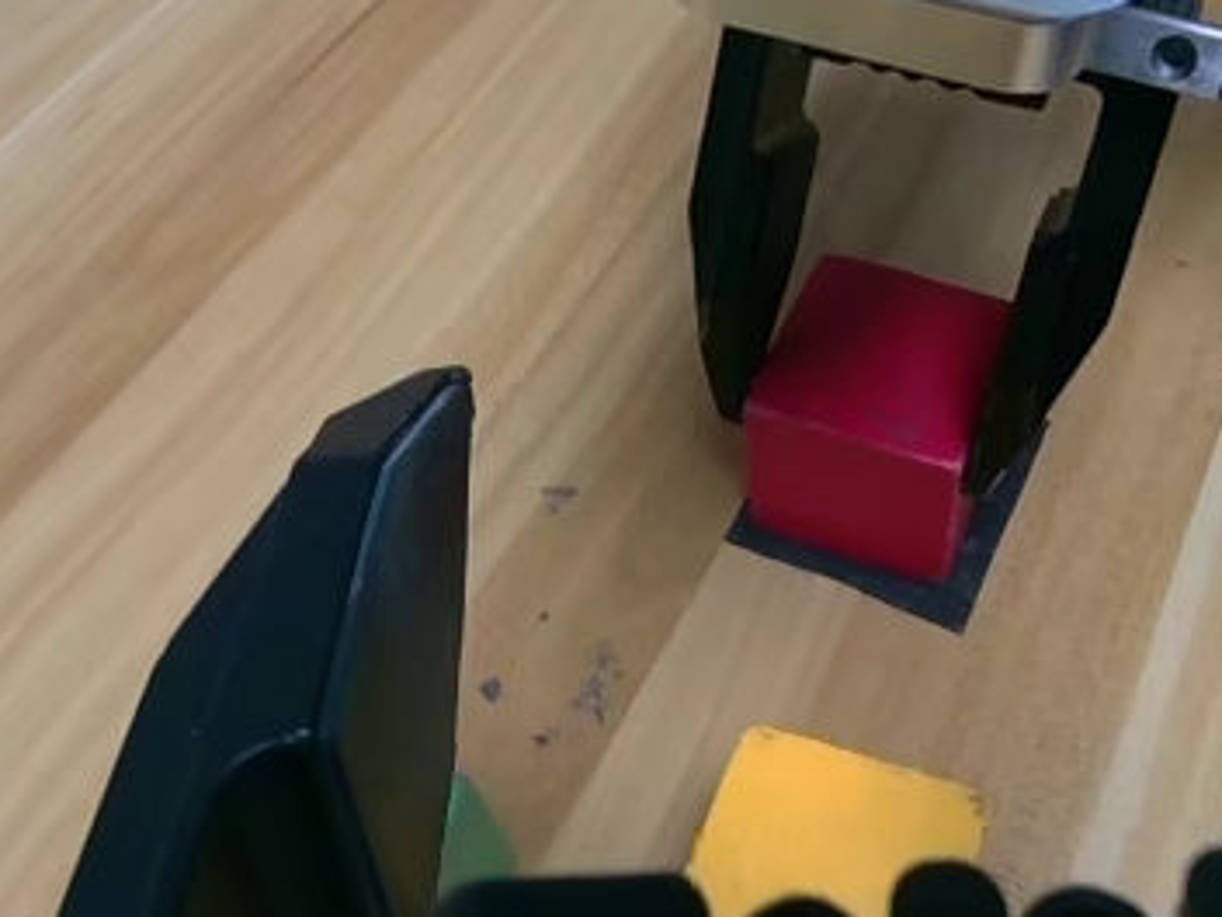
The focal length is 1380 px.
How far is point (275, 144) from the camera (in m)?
0.357
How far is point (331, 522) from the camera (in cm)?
9.4
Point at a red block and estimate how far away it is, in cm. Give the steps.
Location: (880, 408)
Edge pixels: (832, 550), (908, 272)
Size in pixels = sqrt((908 - 832)^2 + (550 - 272)^2) = 288 px
True size ≈ 5.7 cm
Depth = focal length * true size / size in pixels = 1380 * 5.7 / 288 = 27.3 cm
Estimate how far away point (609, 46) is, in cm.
37.7
